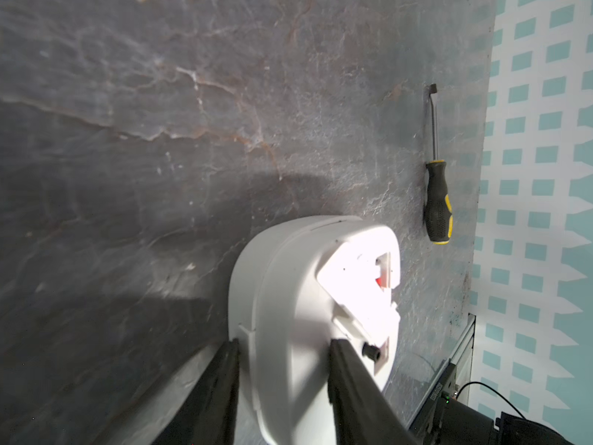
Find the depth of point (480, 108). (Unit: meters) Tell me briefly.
The camera is separated from point (480, 108) by 0.470 meters.
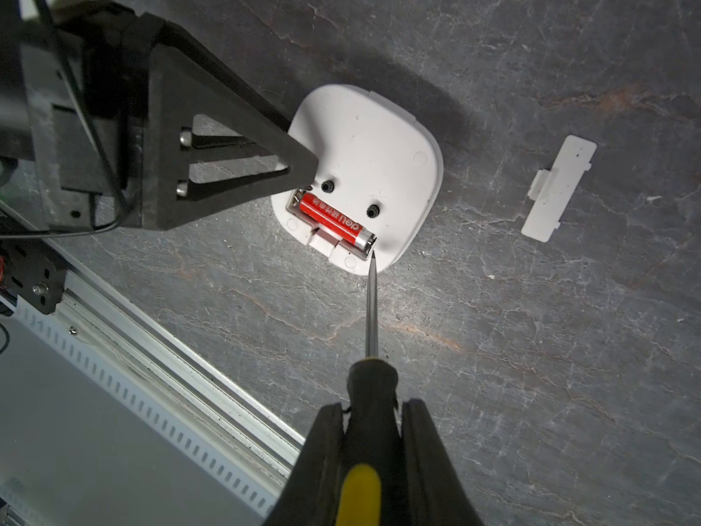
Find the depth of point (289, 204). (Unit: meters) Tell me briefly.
The camera is separated from point (289, 204) by 0.198 meters.
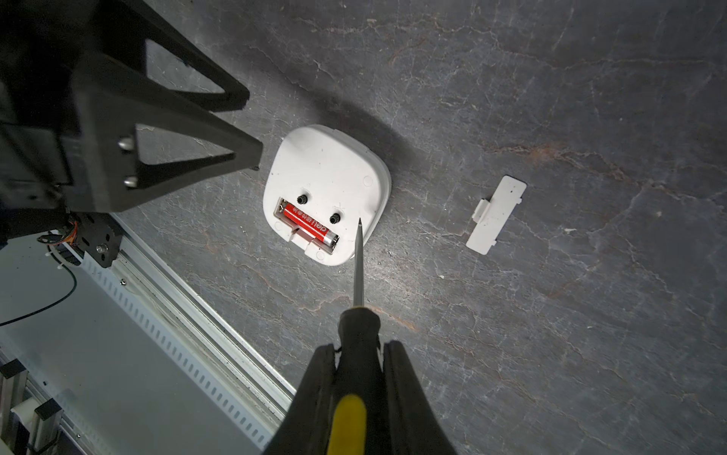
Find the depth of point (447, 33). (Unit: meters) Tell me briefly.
The camera is separated from point (447, 33) by 0.180 meters.
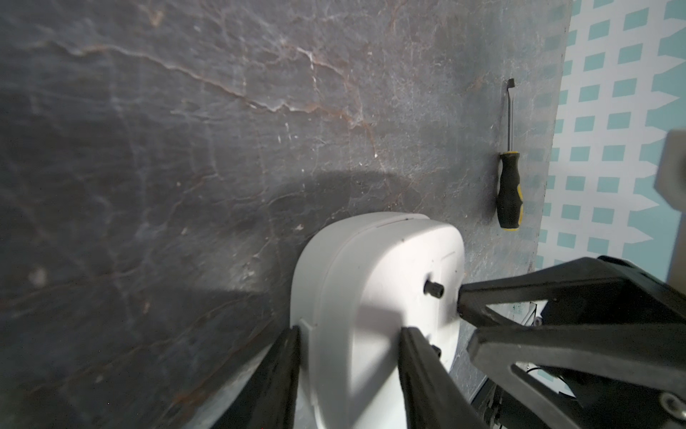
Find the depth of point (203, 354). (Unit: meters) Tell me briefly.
The camera is separated from point (203, 354) by 0.082 meters.
